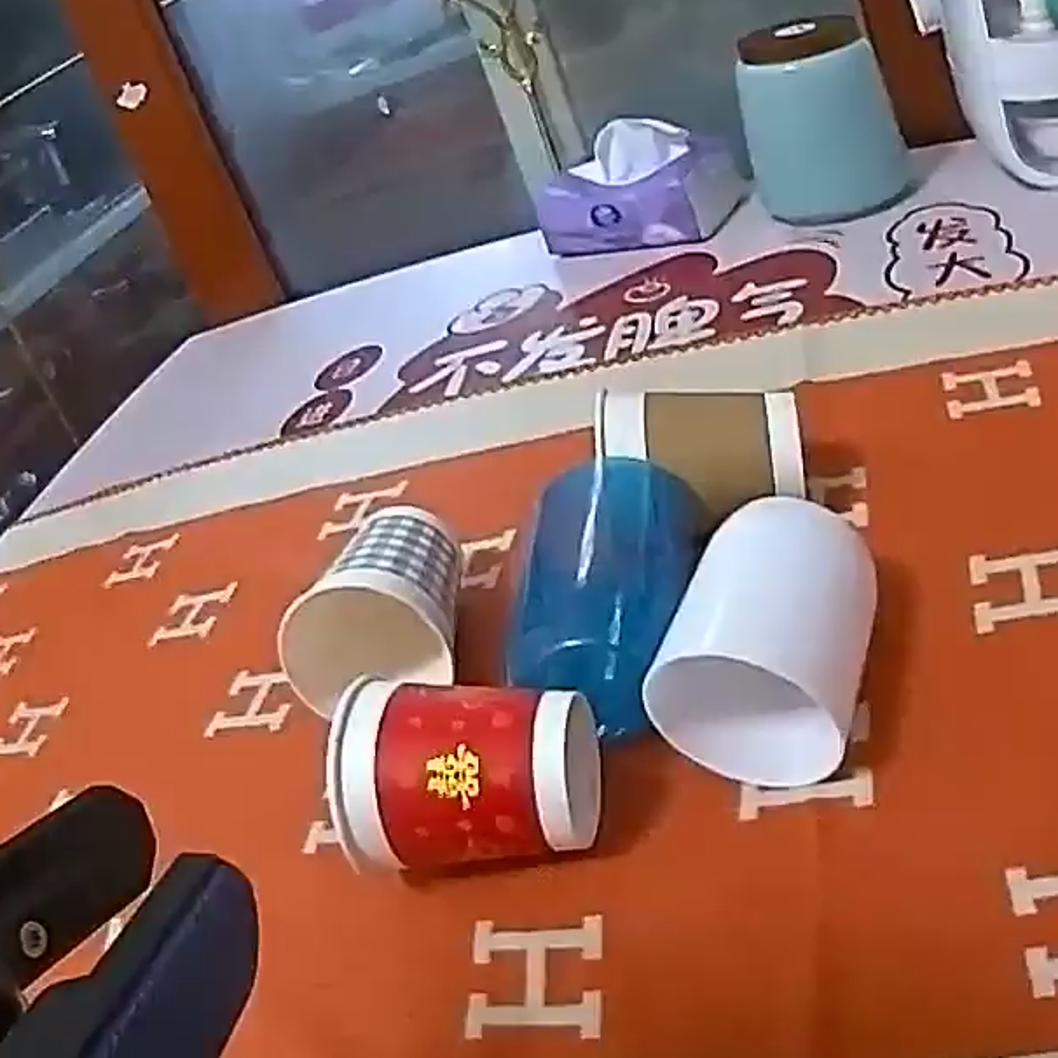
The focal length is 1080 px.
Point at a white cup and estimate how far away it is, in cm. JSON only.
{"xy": [753, 683], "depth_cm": 33.9}
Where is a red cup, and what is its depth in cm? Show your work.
Location: (442, 777)
Edge pixels: (327, 775), (599, 775)
Size in the image = 599 - 327 = 272 px
Real size ≈ 9.0 cm
Distance from the camera = focal length * real size / size in the image = 1080 * 9.0 / 272 = 35.7 cm
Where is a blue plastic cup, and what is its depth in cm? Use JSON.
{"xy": [617, 526], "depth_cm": 41.0}
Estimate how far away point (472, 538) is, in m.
0.542
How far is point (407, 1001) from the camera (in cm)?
33.4
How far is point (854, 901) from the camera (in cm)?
31.9
